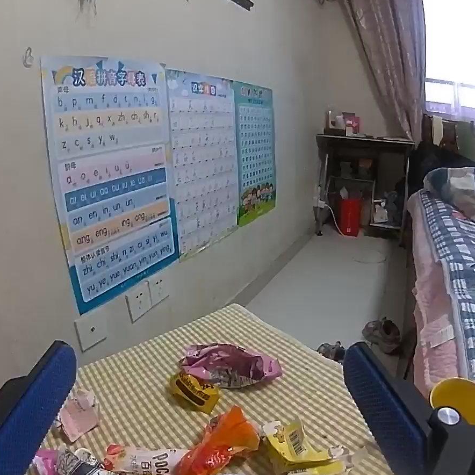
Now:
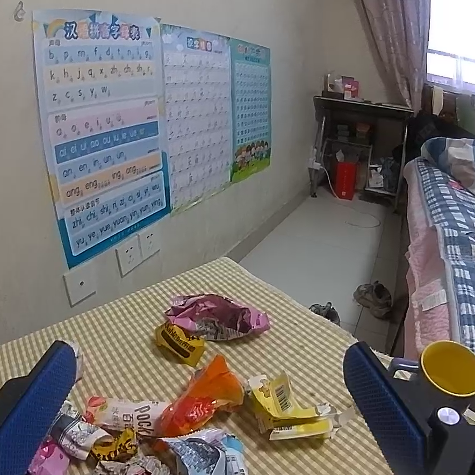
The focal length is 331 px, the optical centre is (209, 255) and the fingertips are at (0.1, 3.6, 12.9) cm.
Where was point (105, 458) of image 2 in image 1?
out of view
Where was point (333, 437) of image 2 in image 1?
out of view
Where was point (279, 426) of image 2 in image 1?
[294, 470]
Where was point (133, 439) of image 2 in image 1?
out of view
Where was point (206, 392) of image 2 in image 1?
[223, 440]
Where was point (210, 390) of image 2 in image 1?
[227, 439]
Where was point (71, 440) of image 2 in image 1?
out of view
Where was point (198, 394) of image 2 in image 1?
[215, 442]
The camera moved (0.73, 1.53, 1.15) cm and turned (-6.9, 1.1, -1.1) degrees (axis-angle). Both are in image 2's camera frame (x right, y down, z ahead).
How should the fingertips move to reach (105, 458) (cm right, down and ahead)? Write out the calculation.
Match in image 1: out of view, so can't triangulate
Depth by eye ≈ 25.8 cm
Right of the camera ≈ -9.8 cm
Down from the camera ≈ 19.1 cm
Offset = (right, down, depth) - fingertips = (-9.8, 19.1, 25.8) - (0.1, 3.6, 12.9) = (-9.9, 15.5, 12.9) cm
Between the fingers? no
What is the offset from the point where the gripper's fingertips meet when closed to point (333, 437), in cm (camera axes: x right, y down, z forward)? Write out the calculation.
Match in image 1: out of view, so can't triangulate
Depth by eye ≈ 30.0 cm
Right of the camera ≈ 13.4 cm
Down from the camera ≈ 19.7 cm
Offset = (right, down, depth) - fingertips = (13.4, 19.7, 30.0) - (0.1, 3.6, 12.9) = (13.3, 16.1, 17.1) cm
Between the fingers? no
